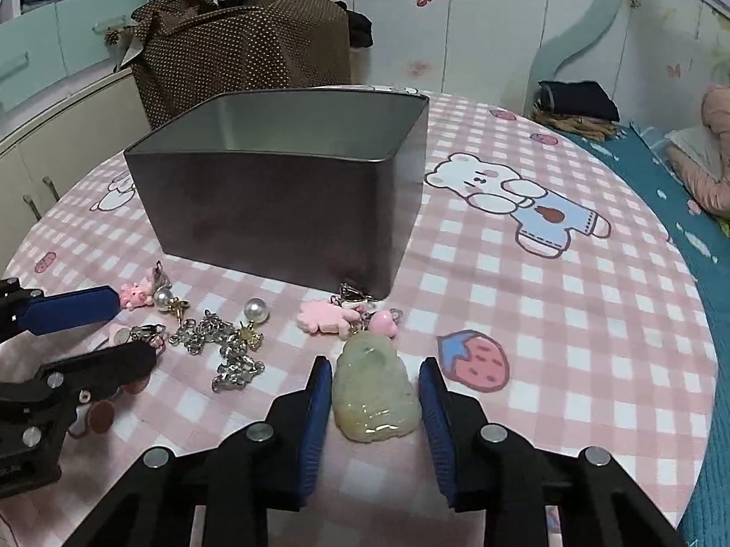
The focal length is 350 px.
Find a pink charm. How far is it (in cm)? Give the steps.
Pixel: (316, 317)
Opposite edges: (299, 313), (352, 323)
Apparent span = √((352 − 299)² + (323 − 313)²) = 54 px
True span ≈ 2.3 cm
Depth = focal length × true span / apparent span = 350 × 2.3 / 54 = 14.9 cm
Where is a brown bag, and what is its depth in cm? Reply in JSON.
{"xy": [288, 38], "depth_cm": 69.1}
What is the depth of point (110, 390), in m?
0.100
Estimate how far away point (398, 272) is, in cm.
17.1
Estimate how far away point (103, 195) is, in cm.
24.5
